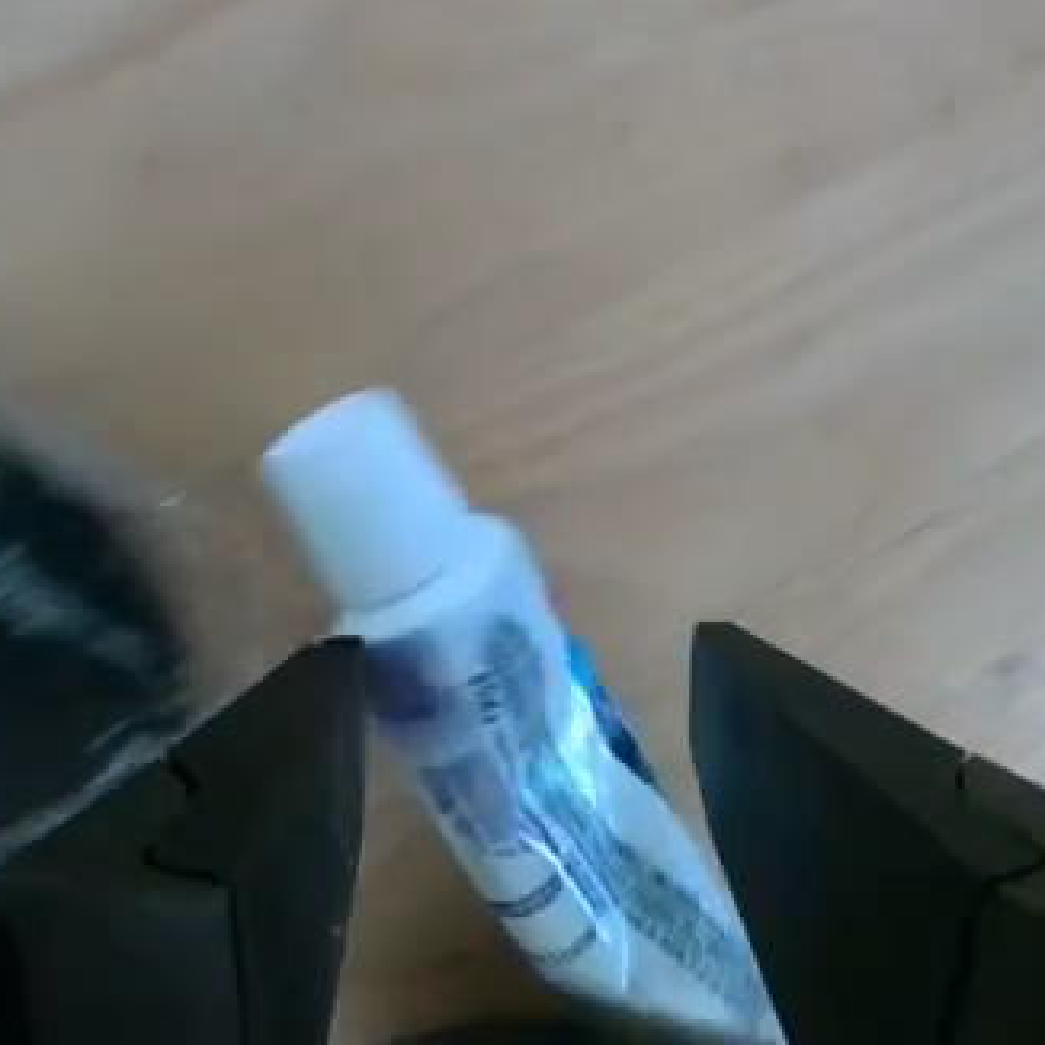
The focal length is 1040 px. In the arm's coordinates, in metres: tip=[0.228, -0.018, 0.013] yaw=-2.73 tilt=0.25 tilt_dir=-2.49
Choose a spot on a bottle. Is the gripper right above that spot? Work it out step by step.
Bottle: pixel (492, 706)
Going straight down, the gripper lands at: (509, 646)
Offset right in the picture ≈ -0.002 m
Offset up in the picture ≈ -0.007 m
Picture right, in the arm's axes = (cos(yaw), sin(yaw)) = (cos(-2.73), sin(-2.73)) = (-0.916, -0.400)
Picture up, in the arm's axes = (-sin(yaw), cos(yaw)) = (0.400, -0.916)
Move = offset right · picture right + offset up · picture up = -0.002 · (-0.916, -0.400) + (-0.007) · (0.400, -0.916) = (-0.001, 0.007) m
New position = tip + move = (0.228, -0.018) + (-0.001, 0.007) = (0.227, -0.011) m
Distance to move = √((-0.001)² + 0.007²) = 0.007 m
Lined up (within 0.02 m)? 0.007 < 0.02, so yes
